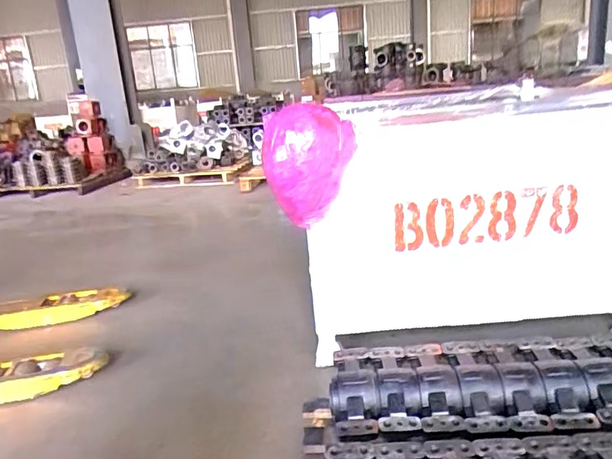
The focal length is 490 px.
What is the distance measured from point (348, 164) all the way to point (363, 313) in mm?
491

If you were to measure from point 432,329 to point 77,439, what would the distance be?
1026 millimetres

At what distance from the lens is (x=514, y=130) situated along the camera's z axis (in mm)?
1259

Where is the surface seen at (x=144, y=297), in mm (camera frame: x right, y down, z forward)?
(-716, 301, 2162)

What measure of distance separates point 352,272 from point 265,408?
46.5cm

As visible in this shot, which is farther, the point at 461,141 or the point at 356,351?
the point at 461,141

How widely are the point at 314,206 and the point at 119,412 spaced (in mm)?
814

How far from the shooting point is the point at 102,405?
1430 millimetres

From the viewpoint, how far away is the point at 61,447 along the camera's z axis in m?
1.248

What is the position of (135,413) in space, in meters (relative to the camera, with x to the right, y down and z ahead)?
(-0.482, 0.519, 1.379)

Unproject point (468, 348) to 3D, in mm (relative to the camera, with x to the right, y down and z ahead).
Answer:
(368, 269, 1107)

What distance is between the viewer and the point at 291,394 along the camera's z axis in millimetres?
1434

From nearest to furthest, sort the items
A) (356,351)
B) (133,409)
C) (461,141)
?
(356,351) → (461,141) → (133,409)

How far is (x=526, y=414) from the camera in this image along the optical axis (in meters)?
0.944

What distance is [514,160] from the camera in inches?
51.18

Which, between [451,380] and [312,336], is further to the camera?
[312,336]

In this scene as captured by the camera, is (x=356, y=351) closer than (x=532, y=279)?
Yes

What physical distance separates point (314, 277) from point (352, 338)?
230mm

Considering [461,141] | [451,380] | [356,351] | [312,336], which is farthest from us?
[312,336]

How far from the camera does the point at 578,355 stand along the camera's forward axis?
1.059m

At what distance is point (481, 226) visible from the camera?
137.5 cm

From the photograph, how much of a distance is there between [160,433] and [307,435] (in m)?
0.465

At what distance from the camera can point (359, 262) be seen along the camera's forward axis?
4.649 ft
